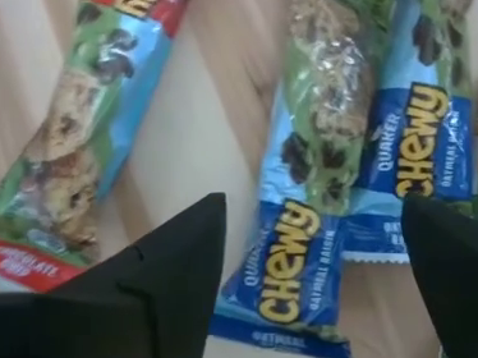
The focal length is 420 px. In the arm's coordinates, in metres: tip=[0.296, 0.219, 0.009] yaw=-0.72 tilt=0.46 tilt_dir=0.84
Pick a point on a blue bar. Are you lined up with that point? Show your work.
Blue bar: pixel (321, 135)
Spot straight below the gripper: (313, 207)
Error right in the picture ≈ 0.003 m
Error up in the picture ≈ 0.020 m
Picture right, in the arm's axes = (cos(yaw), sin(yaw)) = (cos(-0.72), sin(-0.72)) = (0.752, -0.659)
Picture up, in the arm's axes = (-sin(yaw), cos(yaw)) = (0.659, 0.752)
Move = error right × picture right + error up × picture up = 0.003 × (0.752, -0.659) + 0.020 × (0.659, 0.752) = (0.015, 0.013) m
Goal = tip + move = (0.296, 0.219) + (0.015, 0.013) = (0.311, 0.232) m
Distance to move = √(0.015² + 0.013²) = 0.01985 m
Lined up (within 0.02 m)? 0.01985 < 0.02, so yes
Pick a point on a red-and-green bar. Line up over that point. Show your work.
Red-and-green bar: pixel (84, 124)
Spot straight below the gripper: (313, 207)
Error right in the picture ≈ -0.064 m
Error up in the picture ≈ 0.023 m
Picture right, in the arm's axes = (cos(yaw), sin(yaw)) = (cos(-0.72), sin(-0.72)) = (0.752, -0.659)
Picture up, in the arm's axes = (-sin(yaw), cos(yaw)) = (0.659, 0.752)
Move = error right × picture right + error up × picture up = -0.064 × (0.752, -0.659) + 0.023 × (0.659, 0.752) = (-0.033, 0.059) m
Goal = tip + move = (0.296, 0.219) + (-0.033, 0.059) = (0.263, 0.278) m
Distance to move = √((-0.033)² + 0.059²) = 0.068 m
Lined up already (within 0.02 m)? 0.068 ≥ 0.02, so no
